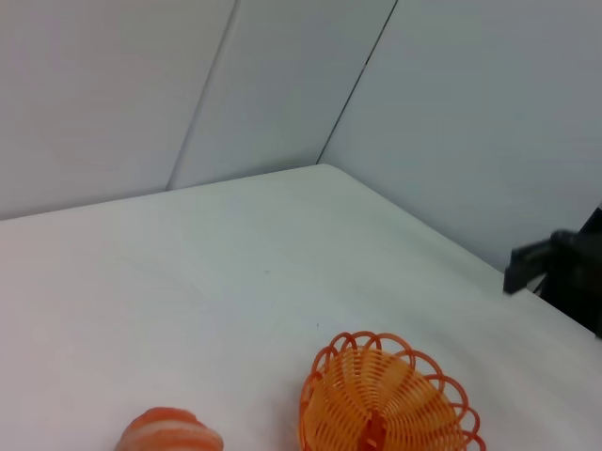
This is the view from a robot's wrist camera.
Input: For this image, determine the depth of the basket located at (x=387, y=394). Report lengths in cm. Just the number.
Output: 43.4
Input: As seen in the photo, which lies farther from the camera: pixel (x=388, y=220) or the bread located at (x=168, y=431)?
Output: pixel (x=388, y=220)
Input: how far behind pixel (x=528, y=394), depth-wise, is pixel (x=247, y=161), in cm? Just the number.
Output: 16.7
